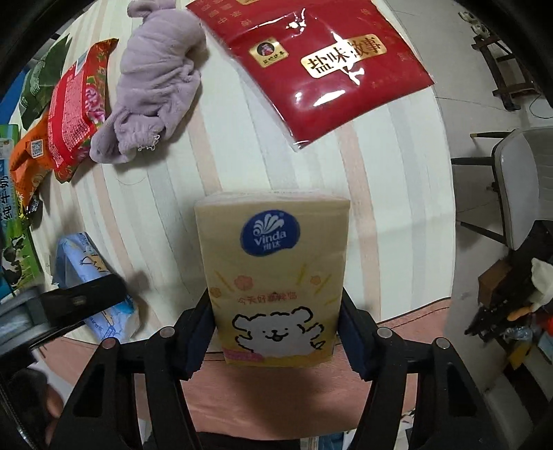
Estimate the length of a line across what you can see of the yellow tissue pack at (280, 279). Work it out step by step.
True size ≈ 5.6 cm
Edge pixels: (206, 279), (343, 279)
Apparent size = 343 - 206 = 137 px
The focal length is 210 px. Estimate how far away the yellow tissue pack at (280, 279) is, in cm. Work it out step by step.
Depth = focal length × true size / apparent size = 210 × 5.6 / 137 = 8.6 cm
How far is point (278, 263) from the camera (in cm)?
7.8
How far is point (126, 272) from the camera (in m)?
0.124
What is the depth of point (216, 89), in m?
0.091
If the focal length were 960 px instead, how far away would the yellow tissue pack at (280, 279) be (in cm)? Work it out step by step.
Depth = focal length × true size / apparent size = 960 × 5.6 / 137 = 39.2 cm
